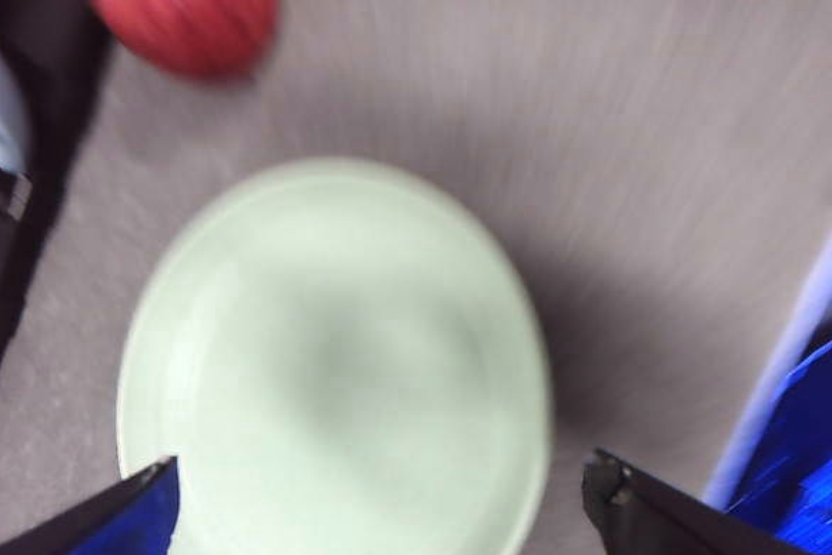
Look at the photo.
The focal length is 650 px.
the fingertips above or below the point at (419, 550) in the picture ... above
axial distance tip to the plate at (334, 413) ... 6 inches
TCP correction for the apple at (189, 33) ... left: 3 inches and up: 4 inches
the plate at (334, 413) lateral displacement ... left: 1 inch
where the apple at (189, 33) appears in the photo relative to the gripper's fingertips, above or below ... above
